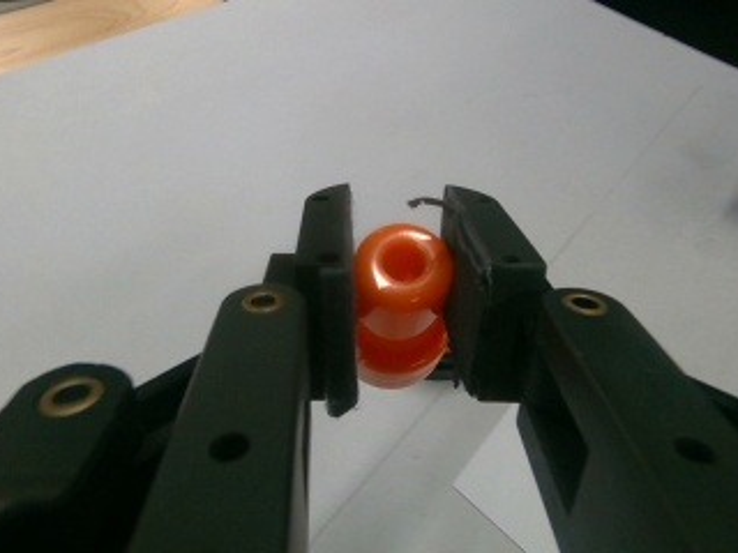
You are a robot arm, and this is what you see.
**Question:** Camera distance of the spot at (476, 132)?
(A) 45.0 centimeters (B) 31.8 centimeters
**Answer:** (B)

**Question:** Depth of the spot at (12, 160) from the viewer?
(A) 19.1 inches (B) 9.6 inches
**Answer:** (B)

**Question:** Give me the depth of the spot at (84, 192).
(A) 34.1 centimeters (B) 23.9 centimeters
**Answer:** (B)

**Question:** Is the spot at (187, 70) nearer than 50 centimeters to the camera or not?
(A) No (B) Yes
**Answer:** (B)

